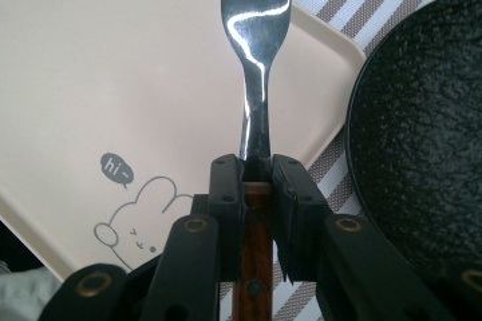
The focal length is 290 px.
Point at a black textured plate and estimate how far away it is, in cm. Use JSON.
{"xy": [430, 117], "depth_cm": 19.5}
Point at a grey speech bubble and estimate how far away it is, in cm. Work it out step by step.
Position in the image: (117, 170)
Opposite edges: (102, 155), (128, 182)
Apparent span = √((128 − 102)² + (182 − 155)²) = 37 px
Physical span ≈ 3.1 cm
Distance from the camera = focal length × physical span ÷ apparent span = 290 × 3.1 ÷ 37 = 24.3 cm
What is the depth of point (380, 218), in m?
0.183
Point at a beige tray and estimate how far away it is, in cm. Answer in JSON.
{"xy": [94, 86], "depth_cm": 24.0}
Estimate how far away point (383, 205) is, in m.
0.185
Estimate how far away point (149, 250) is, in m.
0.217
